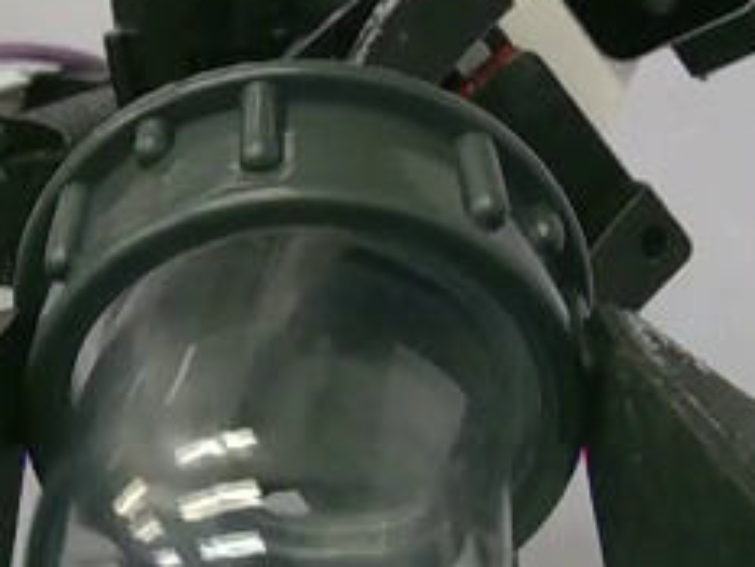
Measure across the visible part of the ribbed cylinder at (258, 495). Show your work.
Real size ≈ 5.6 cm
Edges: (43, 495), (555, 495)
Size in pixels = 555 - 43 = 512 px
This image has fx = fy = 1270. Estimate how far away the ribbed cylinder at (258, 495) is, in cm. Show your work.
Depth = focal length * real size / size in pixels = 1270 * 5.6 / 512 = 13.9 cm
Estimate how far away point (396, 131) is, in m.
0.141
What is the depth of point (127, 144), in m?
0.145
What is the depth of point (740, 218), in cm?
82.6
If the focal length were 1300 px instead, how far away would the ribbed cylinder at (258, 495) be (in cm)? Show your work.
Depth = focal length * real size / size in pixels = 1300 * 5.6 / 512 = 14.2 cm
